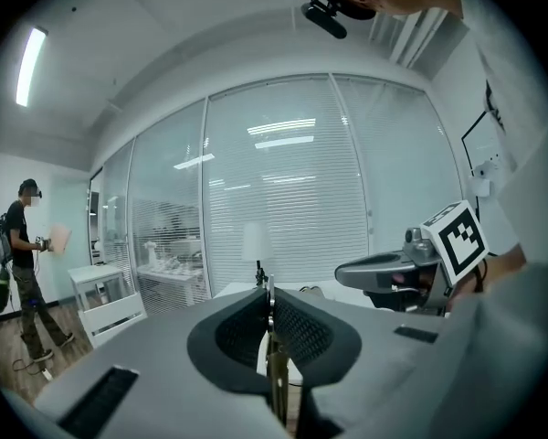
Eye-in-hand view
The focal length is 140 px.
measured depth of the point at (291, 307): 8 cm
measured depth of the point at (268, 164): 87 cm
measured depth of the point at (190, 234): 93 cm
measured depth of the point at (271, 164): 87 cm
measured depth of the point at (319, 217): 82 cm
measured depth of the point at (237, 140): 91 cm
